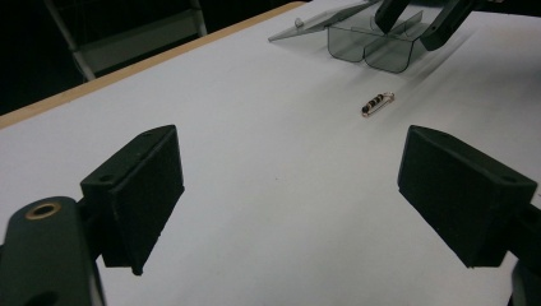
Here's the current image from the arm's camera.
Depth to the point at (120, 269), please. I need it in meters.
0.198 meters
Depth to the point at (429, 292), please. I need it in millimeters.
165 millimeters
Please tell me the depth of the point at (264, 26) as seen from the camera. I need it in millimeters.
569 millimeters
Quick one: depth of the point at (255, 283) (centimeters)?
18.0 centimeters
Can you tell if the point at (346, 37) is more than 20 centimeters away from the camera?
yes
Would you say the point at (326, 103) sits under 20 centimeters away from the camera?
no
